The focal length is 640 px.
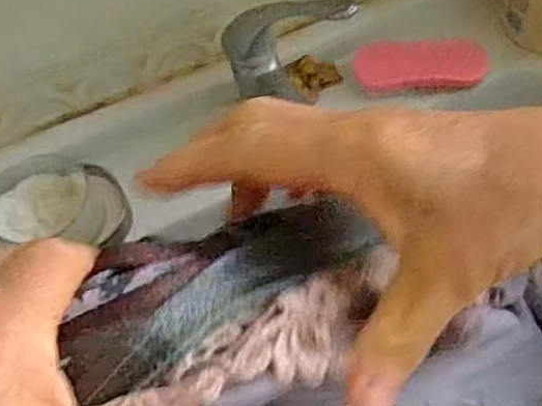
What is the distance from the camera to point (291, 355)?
209mm

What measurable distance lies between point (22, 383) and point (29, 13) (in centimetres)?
48.2

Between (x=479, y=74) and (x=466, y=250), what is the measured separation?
17.78 inches

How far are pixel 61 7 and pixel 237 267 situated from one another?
461mm

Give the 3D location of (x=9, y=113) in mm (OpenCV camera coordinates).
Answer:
(-224, -80, 626)

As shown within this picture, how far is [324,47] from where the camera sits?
26.97 inches

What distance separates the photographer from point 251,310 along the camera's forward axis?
0.213 meters

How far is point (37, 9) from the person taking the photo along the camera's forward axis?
59.5 cm

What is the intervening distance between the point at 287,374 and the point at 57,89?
49.4 centimetres

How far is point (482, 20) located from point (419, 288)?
1.766 feet

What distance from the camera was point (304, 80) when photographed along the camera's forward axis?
649 millimetres

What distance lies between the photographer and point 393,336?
202 millimetres

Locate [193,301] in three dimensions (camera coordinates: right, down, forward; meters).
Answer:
(-0.022, 0.030, 0.202)

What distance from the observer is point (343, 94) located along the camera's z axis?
652 millimetres

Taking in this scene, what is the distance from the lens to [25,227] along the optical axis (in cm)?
59.2

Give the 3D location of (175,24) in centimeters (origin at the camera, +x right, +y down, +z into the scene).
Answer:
(-8.1, -16.2, 60.7)

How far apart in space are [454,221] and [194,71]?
485 mm

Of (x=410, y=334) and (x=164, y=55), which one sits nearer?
(x=410, y=334)

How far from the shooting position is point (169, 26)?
608mm
